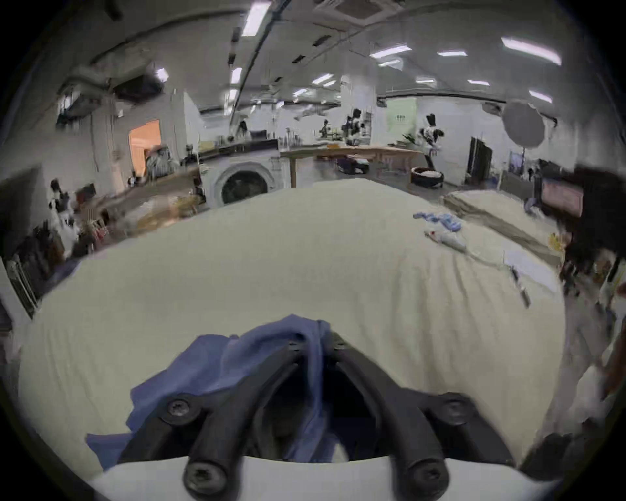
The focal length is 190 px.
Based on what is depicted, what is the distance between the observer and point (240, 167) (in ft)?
3.714

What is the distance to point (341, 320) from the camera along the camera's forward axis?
0.254 m

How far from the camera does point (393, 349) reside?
0.202 metres

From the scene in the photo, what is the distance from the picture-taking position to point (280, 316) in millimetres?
272

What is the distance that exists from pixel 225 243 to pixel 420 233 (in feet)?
1.780

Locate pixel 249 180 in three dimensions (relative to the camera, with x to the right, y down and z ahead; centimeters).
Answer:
(-45.6, -50.3, 121.8)

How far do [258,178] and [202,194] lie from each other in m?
0.422

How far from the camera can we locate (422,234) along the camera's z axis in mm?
412

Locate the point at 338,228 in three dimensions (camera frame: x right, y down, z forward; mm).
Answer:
(69, -60, 493)

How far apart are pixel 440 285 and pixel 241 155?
131.0 centimetres

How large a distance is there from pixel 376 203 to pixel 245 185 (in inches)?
38.51

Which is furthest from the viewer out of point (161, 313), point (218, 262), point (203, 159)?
point (203, 159)

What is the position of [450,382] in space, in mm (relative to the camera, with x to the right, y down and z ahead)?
(161, 155, 142)

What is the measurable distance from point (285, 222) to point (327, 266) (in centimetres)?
28.1

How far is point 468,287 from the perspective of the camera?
0.827 feet

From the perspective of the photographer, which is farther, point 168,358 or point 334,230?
point 334,230

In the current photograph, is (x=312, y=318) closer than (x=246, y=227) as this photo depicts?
Yes

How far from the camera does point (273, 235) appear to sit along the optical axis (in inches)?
20.32

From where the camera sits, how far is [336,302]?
283 millimetres

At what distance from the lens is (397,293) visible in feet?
0.909

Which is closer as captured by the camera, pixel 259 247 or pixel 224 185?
pixel 259 247

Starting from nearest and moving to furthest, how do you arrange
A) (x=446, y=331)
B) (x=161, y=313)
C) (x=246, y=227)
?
(x=446, y=331)
(x=161, y=313)
(x=246, y=227)

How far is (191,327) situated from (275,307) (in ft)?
0.522
